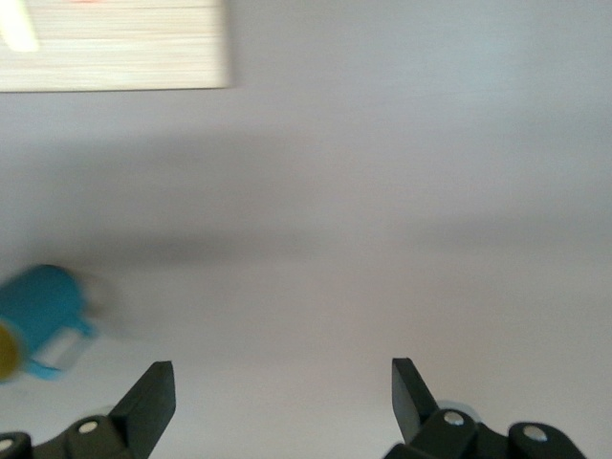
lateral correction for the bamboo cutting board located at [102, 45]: left
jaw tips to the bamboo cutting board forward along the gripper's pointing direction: 0.187 meters
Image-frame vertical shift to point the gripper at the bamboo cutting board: up
